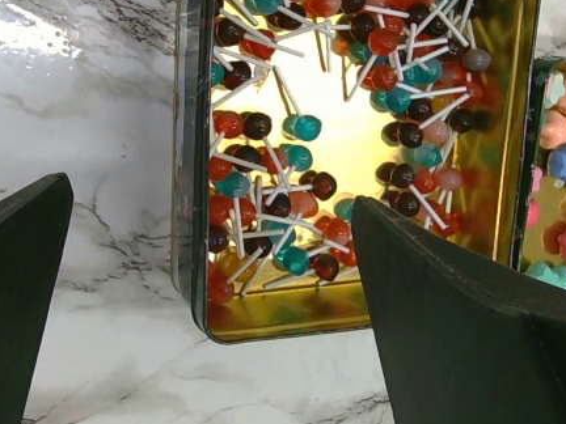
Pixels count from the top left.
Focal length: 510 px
Operator: Tell me the gap between the fingertips and the gold tin at pixel <349, 149>. Roughly is fine.
Robot: 15 cm
